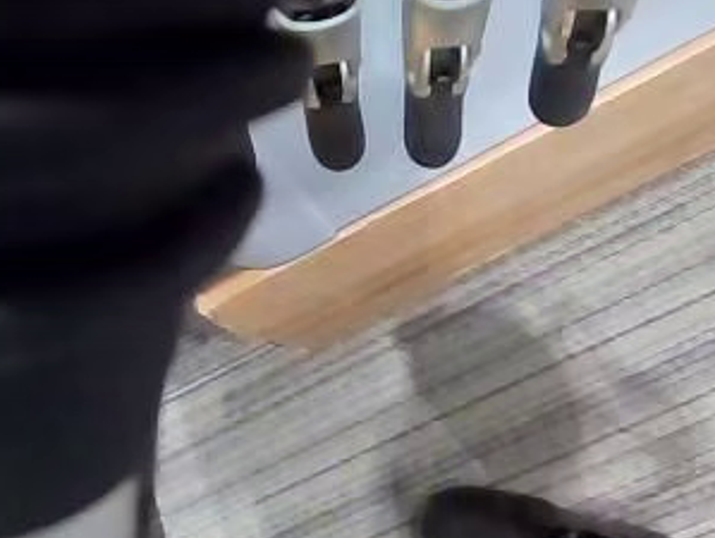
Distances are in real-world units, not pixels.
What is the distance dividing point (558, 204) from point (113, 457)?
525mm

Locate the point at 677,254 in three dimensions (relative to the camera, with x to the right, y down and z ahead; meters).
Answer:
(0.236, -0.012, 0.591)

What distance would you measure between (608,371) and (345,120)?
1.439 ft

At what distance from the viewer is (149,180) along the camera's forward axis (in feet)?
0.200

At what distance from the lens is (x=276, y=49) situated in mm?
69

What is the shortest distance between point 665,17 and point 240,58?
0.379 m

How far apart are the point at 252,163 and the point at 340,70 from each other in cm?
9.9

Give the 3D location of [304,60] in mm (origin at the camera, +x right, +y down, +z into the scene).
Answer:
(-5, -21, 75)

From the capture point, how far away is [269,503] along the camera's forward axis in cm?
61.2

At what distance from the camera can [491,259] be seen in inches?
24.10

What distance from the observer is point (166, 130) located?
0.197ft

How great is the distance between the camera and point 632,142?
20.04 inches

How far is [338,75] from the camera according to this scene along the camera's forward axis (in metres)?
0.171

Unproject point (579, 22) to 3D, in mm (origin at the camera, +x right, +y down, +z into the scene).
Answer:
(45, -50, 156)

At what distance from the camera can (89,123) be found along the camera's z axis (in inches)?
2.15

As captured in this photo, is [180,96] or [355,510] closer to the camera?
[180,96]

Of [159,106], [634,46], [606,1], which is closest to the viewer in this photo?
[159,106]

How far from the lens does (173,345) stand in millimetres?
73

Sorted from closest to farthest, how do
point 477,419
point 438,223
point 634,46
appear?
point 634,46, point 438,223, point 477,419

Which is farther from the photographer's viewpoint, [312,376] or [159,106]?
[312,376]

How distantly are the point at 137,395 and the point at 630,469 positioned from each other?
549 millimetres

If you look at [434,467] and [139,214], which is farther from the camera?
[434,467]

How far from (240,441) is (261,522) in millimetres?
65
